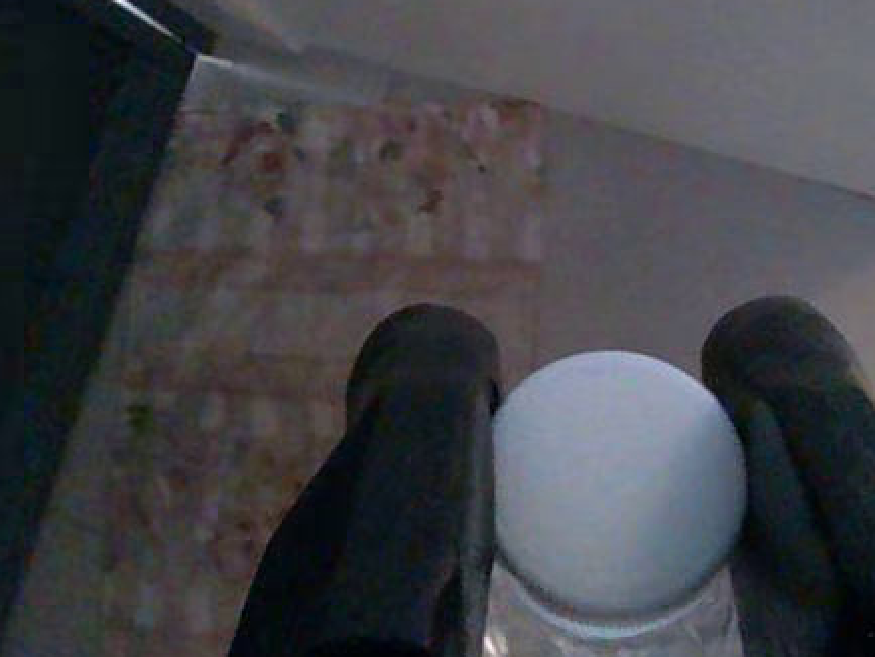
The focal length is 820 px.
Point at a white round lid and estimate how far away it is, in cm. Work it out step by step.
Location: (617, 454)
Opposite edges: (615, 351), (624, 613)
Span in pixels = √((624 − 615)² + (613 − 351)²) = 262 px
Actual span ≈ 2.6 cm
Distance from the camera = focal length × actual span ÷ span in pixels = 820 × 2.6 ÷ 262 = 8.1 cm
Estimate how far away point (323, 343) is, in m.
0.715
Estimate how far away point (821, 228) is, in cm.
63.5
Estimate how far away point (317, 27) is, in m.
0.682
